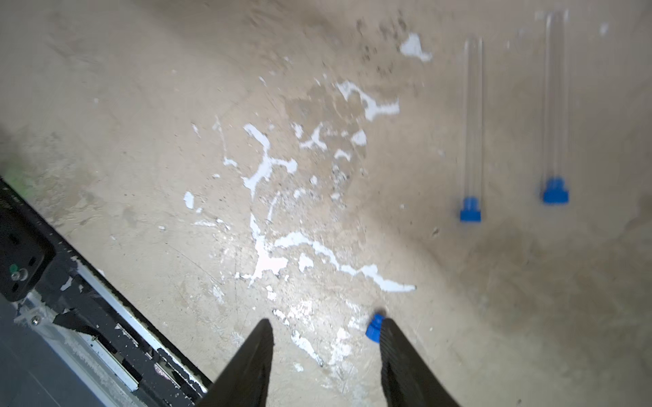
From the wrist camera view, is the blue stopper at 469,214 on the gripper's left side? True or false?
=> False.
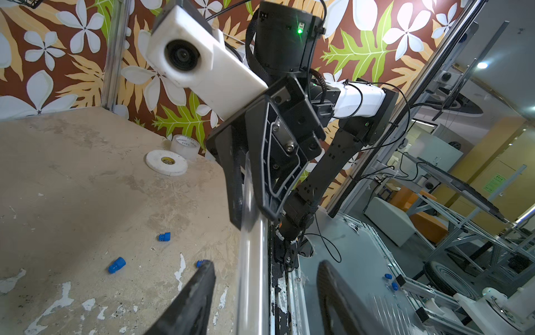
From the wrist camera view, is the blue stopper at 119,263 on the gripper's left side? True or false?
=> True.
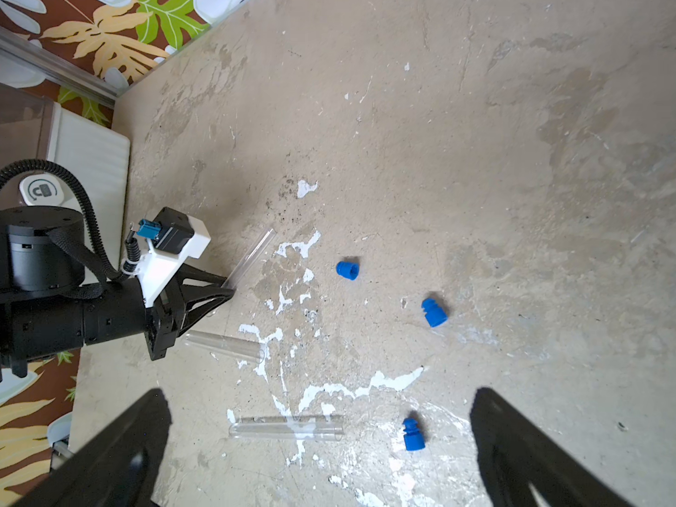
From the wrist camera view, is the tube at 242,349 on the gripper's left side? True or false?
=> True.
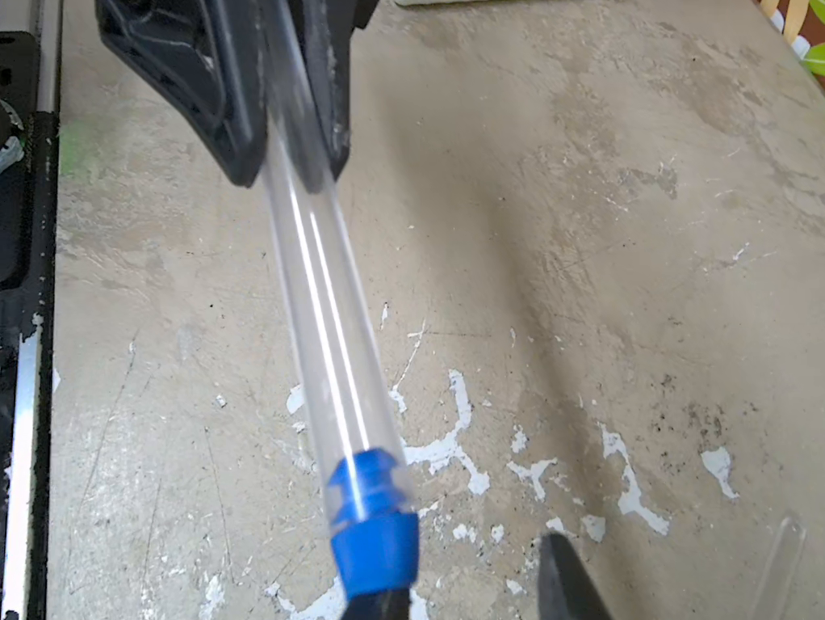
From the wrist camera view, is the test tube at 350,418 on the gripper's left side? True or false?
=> True.
